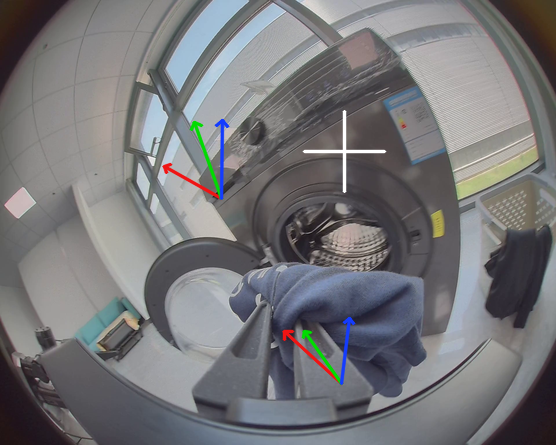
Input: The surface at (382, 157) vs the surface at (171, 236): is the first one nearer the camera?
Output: yep
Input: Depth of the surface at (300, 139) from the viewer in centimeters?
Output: 25.0 cm
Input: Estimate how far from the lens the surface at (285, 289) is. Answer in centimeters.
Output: 8.0 cm
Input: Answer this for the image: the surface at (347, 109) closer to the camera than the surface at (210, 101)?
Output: yep
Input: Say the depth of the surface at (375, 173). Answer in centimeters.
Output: 22.4 cm
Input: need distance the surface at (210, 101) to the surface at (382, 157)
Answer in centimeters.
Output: 161.7 cm
